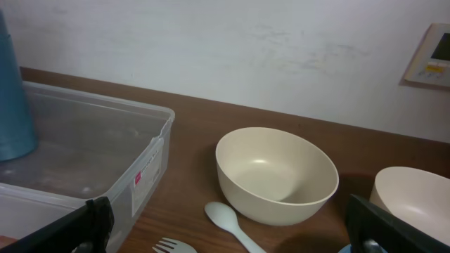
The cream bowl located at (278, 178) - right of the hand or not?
Yes
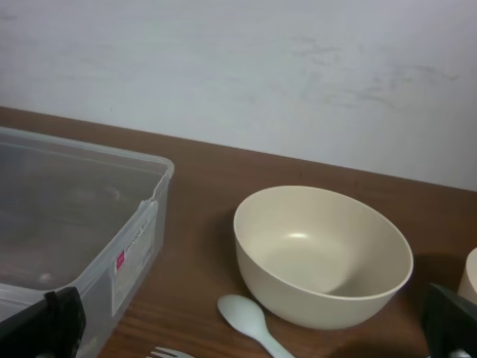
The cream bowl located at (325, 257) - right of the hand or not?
Yes
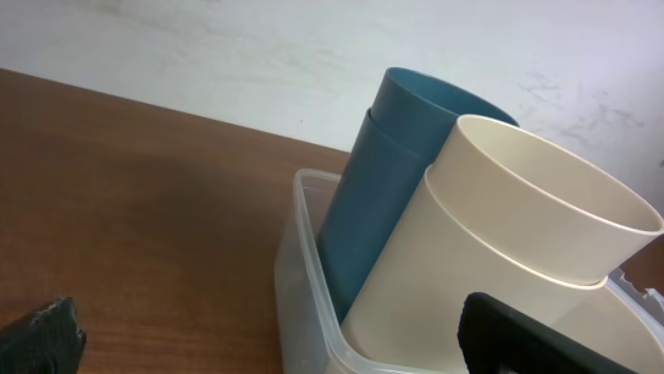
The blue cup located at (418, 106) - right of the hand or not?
Yes
